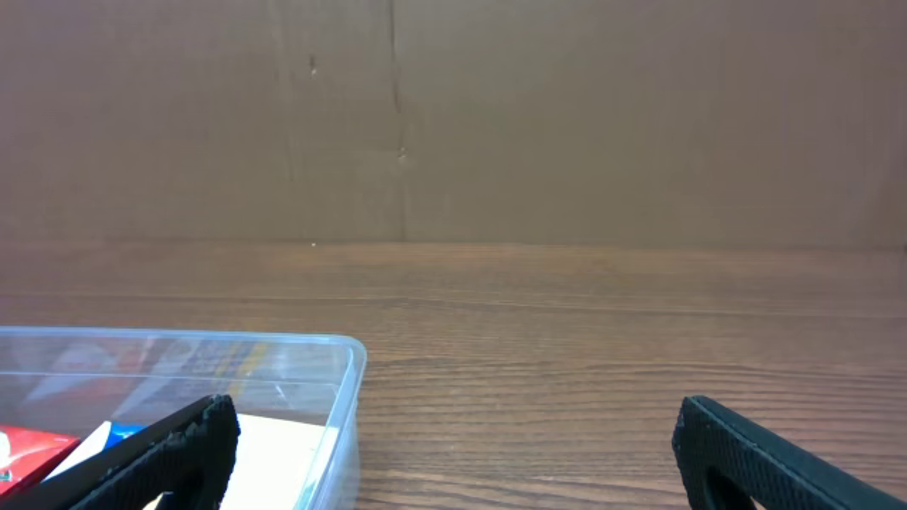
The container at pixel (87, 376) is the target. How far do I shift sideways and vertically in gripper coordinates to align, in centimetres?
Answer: Go 23.9 centimetres left and 12.7 centimetres down.
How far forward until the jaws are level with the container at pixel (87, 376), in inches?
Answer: 6.5 inches forward.
